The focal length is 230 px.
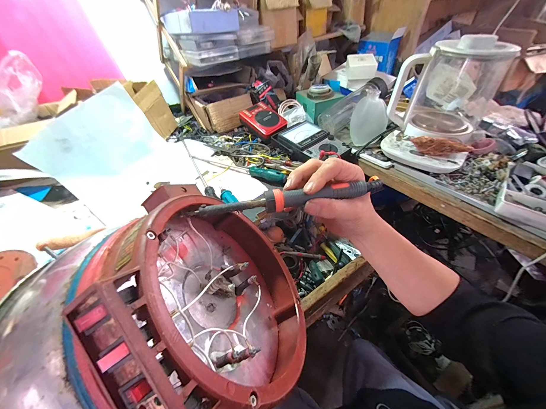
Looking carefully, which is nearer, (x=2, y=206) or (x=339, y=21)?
(x=2, y=206)

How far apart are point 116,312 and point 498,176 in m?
0.62

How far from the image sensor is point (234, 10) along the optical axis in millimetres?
551

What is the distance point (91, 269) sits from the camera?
0.615 feet

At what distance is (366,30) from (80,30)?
98.3 centimetres

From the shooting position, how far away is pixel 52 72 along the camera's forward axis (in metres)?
0.66

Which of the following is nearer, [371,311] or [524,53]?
[371,311]

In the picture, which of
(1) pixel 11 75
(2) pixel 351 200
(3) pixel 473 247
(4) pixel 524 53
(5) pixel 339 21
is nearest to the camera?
(2) pixel 351 200

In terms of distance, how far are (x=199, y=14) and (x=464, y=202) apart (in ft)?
2.23

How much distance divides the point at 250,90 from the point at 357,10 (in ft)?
1.77

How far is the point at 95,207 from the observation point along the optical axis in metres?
0.54

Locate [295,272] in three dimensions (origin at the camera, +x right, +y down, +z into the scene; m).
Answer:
(0.056, 0.173, 0.584)

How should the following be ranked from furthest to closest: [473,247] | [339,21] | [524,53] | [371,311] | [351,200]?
[524,53], [371,311], [339,21], [473,247], [351,200]

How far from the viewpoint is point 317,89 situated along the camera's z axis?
67.9 cm

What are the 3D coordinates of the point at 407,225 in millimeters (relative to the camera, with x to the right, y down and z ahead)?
(483, 74, 825)

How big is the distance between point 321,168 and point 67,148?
23.09 inches

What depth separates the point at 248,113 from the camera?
25.72 inches

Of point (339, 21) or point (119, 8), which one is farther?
point (339, 21)

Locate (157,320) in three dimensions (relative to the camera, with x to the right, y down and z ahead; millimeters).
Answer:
(-73, 74, 146)

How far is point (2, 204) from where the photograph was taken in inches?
21.27

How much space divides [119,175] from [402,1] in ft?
3.54

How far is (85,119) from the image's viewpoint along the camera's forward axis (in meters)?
0.52

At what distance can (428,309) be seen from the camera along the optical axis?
34.8 centimetres
